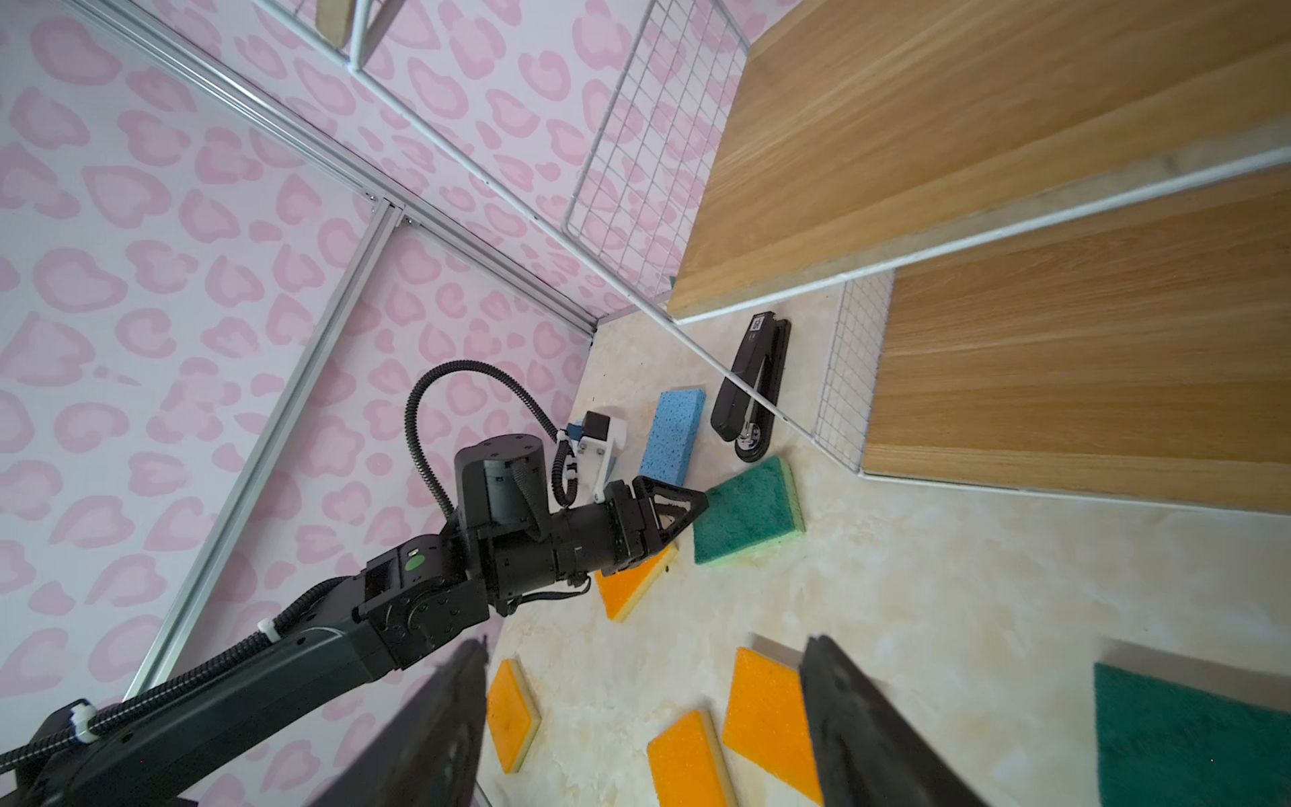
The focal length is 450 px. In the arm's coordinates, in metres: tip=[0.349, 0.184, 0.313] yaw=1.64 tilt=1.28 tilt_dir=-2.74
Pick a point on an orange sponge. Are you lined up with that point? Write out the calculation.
Orange sponge: at (764, 732)
Where the gripper would land, going straight down: (1034, 731)
Gap right in the image ≈ -0.169 m
Gap up in the image ≈ 0.009 m
Image right, in the arm's axes = (cos(yaw), sin(yaw)) = (cos(1.64), sin(1.64)) = (-0.069, 0.998)
Image up, in the arm's axes = (-sin(yaw), cos(yaw)) = (-0.998, -0.069)
Move = gap right × image right + gap up × image up = -0.169 × (-0.069, 0.998) + 0.009 × (-0.998, -0.069) = (0.003, -0.169) m
New position = tip + move = (0.349, 0.184) + (0.003, -0.169) = (0.352, 0.015) m
Distance to move = √(0.003² + (-0.169)²) = 0.169 m
Lined up (within 0.02 m)? 0.169 ≥ 0.02, so no
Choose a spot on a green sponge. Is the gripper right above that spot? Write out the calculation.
Green sponge: at (755, 514)
Where the gripper would land, going straight down: (1034, 731)
Gap right in the image ≈ -0.143 m
Gap up in the image ≈ 0.169 m
Image right, in the arm's axes = (cos(yaw), sin(yaw)) = (cos(1.64), sin(1.64)) = (-0.069, 0.998)
Image up, in the arm's axes = (-sin(yaw), cos(yaw)) = (-0.998, -0.069)
Move = gap right × image right + gap up × image up = -0.143 × (-0.069, 0.998) + 0.169 × (-0.998, -0.069) = (-0.159, -0.154) m
New position = tip + move = (0.349, 0.184) + (-0.159, -0.154) = (0.190, 0.030) m
Distance to move = √((-0.159)² + (-0.154)²) = 0.221 m
Lined up (within 0.02 m)? 0.221 ≥ 0.02, so no
